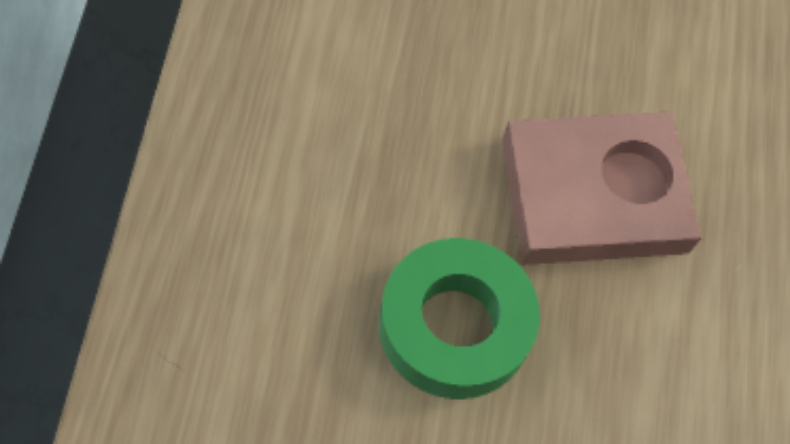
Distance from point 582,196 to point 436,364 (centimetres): 10.2 centimetres
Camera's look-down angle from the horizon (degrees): 64 degrees
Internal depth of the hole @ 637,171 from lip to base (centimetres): 1.1 centimetres
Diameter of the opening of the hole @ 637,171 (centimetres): 3.1 centimetres
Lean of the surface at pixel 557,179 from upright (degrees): 90 degrees
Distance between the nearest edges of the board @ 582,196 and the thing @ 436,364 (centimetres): 0.9 centimetres
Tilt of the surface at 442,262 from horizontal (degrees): 1 degree
